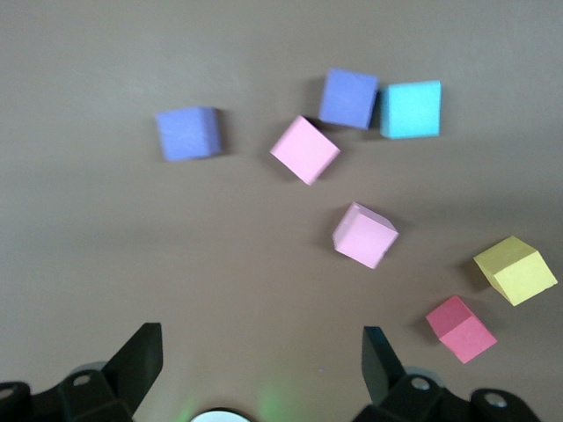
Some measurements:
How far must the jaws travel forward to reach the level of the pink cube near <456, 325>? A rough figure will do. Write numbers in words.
Thirteen inches.
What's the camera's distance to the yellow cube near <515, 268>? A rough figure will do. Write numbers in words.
Eighteen inches.
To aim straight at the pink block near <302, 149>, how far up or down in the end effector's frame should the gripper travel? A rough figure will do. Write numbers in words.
Up by five inches.
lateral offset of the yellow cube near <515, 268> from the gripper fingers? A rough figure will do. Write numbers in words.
Right by thirteen inches.
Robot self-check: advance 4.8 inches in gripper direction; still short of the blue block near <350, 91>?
Yes.
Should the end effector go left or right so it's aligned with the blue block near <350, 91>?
Right.
